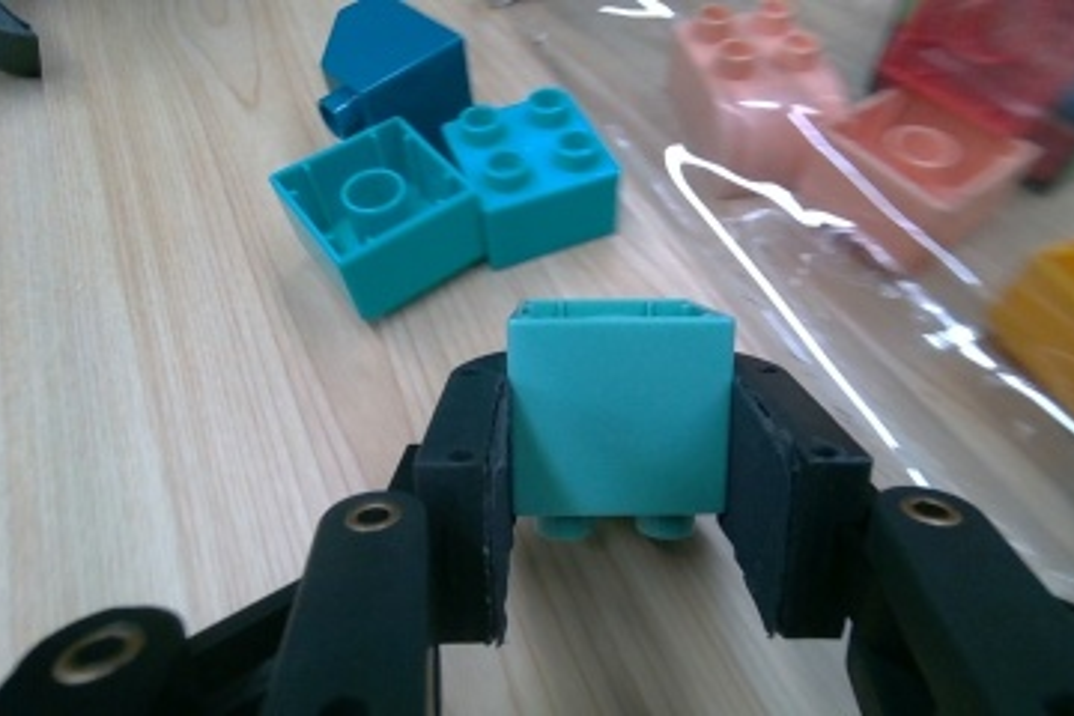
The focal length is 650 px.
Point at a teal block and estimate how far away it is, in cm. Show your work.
Location: (619, 365)
Edges: (514, 419), (726, 419)
Size in pixels = 726 - 514 = 212 px
Actual size ≈ 2.8 cm
Distance = focal length * actual size / size in pixels = 650 * 2.8 / 212 = 8.6 cm
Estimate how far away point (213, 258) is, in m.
0.152
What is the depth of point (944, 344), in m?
0.135
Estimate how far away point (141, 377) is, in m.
0.134
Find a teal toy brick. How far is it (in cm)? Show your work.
Location: (377, 201)
Edges: (344, 141), (428, 288)
Size in pixels = sqrt((428 - 344)^2 + (288 - 141)^2) = 169 px
Actual size ≈ 3.5 cm
Distance = focal length * actual size / size in pixels = 650 * 3.5 / 169 = 13.5 cm
